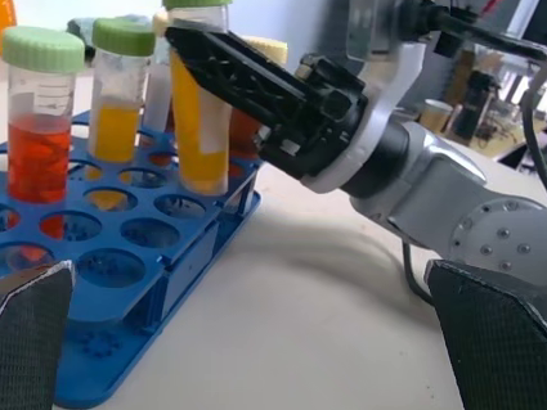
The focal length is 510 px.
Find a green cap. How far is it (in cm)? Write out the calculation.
Position in the image: (36, 49)
Edge pixels: (1, 45), (83, 55)
Span in pixels = sqrt((83 - 1)^2 + (55 - 45)^2) = 83 px
Physical span: about 3.2 cm
Depth = focal length * physical span / span in pixels = 510 * 3.2 / 83 = 19.7 cm
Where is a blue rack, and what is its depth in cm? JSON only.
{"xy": [158, 226], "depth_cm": 24.2}
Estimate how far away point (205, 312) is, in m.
0.259
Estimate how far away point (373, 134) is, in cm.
25.5
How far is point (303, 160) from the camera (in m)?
0.265
